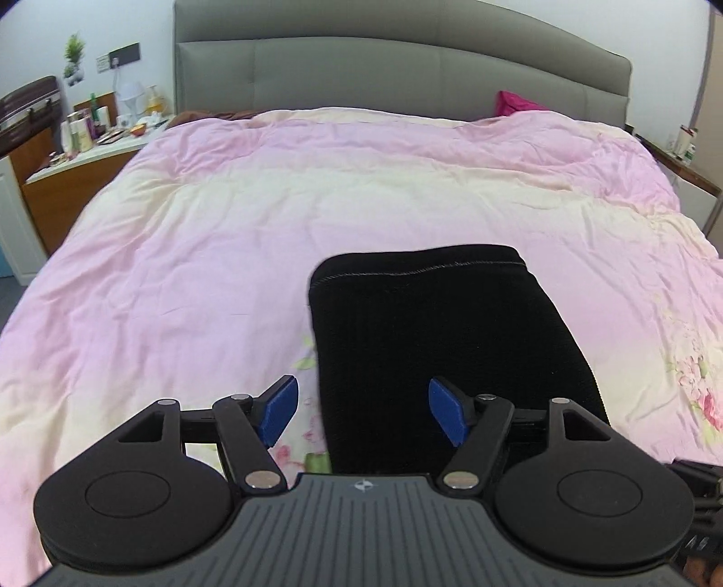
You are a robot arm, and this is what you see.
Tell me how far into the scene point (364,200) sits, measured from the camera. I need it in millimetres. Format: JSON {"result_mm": 519}
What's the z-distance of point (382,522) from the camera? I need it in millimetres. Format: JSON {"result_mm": 48}
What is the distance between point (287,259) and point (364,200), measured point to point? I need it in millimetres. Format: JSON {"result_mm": 186}
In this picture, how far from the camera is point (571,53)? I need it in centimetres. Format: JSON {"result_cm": 82.2}
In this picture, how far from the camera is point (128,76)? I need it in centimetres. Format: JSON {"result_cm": 95.3}
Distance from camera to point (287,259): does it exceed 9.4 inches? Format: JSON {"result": true}
